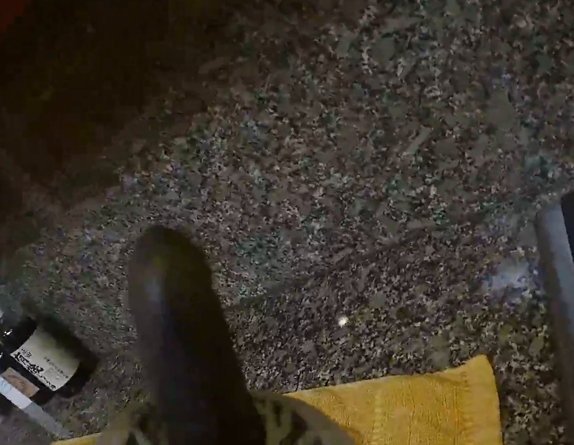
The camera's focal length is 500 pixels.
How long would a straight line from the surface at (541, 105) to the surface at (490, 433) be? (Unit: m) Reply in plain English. Somewhere around 0.295 meters.
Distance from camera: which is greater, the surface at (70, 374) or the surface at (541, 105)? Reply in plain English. The more distant is the surface at (70, 374).
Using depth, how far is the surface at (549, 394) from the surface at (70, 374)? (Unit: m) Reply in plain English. About 0.735 meters apart.
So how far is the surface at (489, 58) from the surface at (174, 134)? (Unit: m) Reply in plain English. Just about 0.326 meters.
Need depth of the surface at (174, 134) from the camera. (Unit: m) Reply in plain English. Roughly 0.552 meters from the viewpoint.
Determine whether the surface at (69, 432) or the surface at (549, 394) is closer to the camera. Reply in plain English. The surface at (549, 394) is closer to the camera.
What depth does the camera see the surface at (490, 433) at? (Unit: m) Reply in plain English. Close to 0.322 meters.
